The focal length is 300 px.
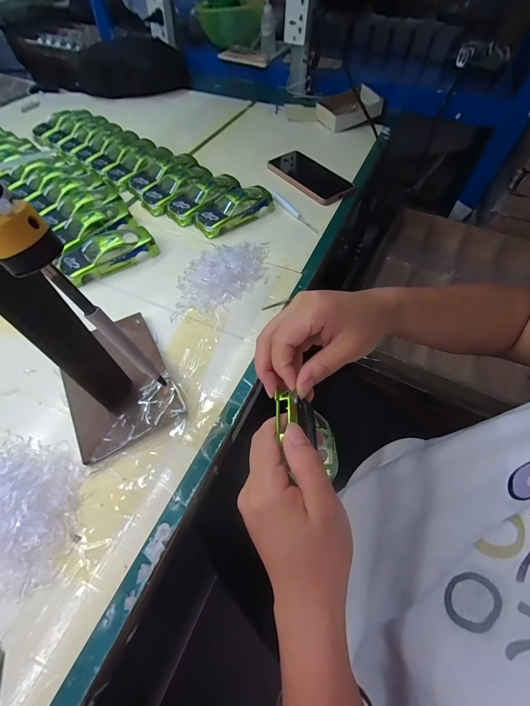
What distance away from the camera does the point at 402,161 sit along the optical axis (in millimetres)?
1294

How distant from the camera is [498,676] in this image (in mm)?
158

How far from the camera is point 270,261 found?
43.0cm

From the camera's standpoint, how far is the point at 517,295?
299mm

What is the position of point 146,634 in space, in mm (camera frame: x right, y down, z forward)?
(-275, 653, 692)

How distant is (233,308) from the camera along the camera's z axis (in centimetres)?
38.3

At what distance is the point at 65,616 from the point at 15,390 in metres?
0.219

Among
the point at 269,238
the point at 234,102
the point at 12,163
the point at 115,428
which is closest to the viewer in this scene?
the point at 115,428

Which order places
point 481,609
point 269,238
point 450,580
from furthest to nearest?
point 269,238 → point 450,580 → point 481,609

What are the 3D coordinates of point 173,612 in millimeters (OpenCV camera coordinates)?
(-230, 656, 751)

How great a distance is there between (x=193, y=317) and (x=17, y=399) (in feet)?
0.673

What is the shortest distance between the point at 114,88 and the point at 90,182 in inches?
17.93

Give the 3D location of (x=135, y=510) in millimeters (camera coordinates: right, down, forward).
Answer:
(-112, 138, 259)

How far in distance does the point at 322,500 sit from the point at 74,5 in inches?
114.46

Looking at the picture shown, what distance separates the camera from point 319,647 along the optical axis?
165 mm

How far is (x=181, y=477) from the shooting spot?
0.900 ft

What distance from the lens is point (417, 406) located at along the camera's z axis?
1.978 feet

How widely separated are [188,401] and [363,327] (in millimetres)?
192

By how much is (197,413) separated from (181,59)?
0.961 m

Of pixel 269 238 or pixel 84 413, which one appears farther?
pixel 269 238

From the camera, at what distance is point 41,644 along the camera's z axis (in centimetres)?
21.2

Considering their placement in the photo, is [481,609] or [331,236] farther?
[331,236]

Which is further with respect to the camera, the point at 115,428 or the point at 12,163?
the point at 12,163
